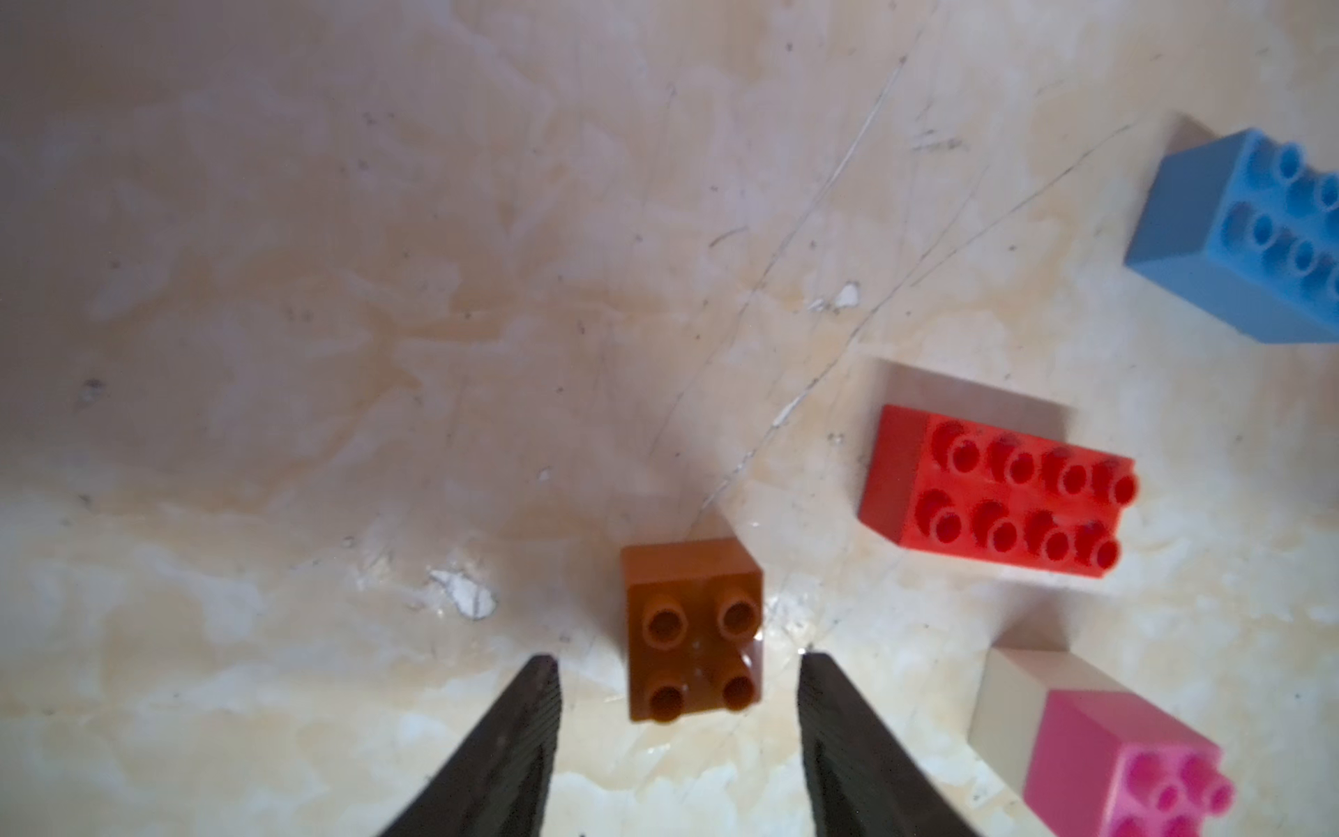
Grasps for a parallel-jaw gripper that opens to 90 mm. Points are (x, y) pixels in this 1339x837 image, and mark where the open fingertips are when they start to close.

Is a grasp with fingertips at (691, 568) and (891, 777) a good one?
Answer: No

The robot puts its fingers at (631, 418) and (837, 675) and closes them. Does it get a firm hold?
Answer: No

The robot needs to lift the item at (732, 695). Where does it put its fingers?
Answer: [[575, 625], [785, 601]]

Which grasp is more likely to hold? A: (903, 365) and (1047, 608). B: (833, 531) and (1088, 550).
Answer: B

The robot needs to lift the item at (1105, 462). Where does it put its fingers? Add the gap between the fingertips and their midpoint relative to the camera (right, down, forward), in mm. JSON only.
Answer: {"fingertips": [[958, 585], [1007, 386]], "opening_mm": 54, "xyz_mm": [85, 19, 131]}

